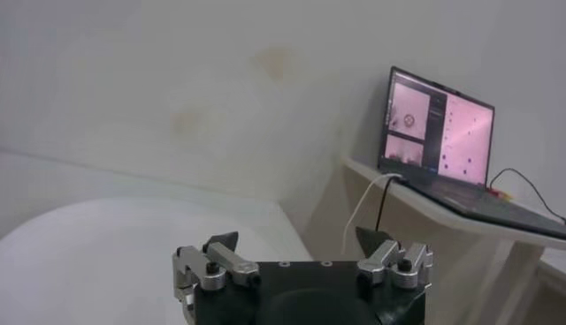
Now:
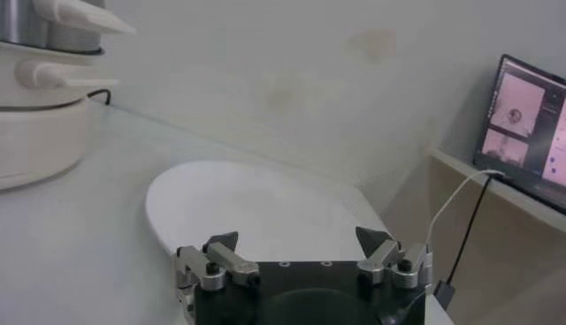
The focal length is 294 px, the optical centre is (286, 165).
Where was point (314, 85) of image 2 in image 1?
[219, 105]
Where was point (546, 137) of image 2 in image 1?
[436, 137]
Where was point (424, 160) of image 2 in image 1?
[337, 168]
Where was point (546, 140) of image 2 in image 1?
[437, 140]
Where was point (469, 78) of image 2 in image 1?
[367, 88]
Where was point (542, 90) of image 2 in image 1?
[427, 96]
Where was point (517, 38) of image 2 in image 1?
[402, 51]
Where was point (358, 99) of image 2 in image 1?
[266, 115]
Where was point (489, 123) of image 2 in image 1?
[388, 129]
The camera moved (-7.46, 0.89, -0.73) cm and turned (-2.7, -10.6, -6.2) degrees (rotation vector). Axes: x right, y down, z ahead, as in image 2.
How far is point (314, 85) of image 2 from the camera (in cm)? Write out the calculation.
Match in image 1: (219, 105)
Lens distortion: small
Corrected for the turn = (219, 105) rotated by (2.7, 10.6, 6.2) degrees = (281, 88)
Parallax in x = 281 − 314 = -33 px
Pixels from centre = 281 − 286 = -5 px
Depth = (focal length × move right − pixels from centre × move ahead) / parallax = (294 × (-7.46) − (-5) × (-0.73)) / (-33) = (-2193.24 − 3.65) / (-33) = -2196.89 / (-33) = 66.6 cm
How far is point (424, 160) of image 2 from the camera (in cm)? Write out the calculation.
Match in image 1: (337, 168)
Lens distortion: small
Corrected for the turn = (337, 168) rotated by (2.7, 10.6, 6.2) degrees = (396, 163)
Parallax in x = 396 − 424 = -28 px
Pixels from centre = 396 − 286 = 110 px
Depth = (focal length × move right − pixels from centre × move ahead) / parallax = (294 × (-7.46) − 110 × (-0.73)) / (-28) = (-2193.24 − (-80.3)) / (-28) = -2112.94 / (-28) = 75.5 cm
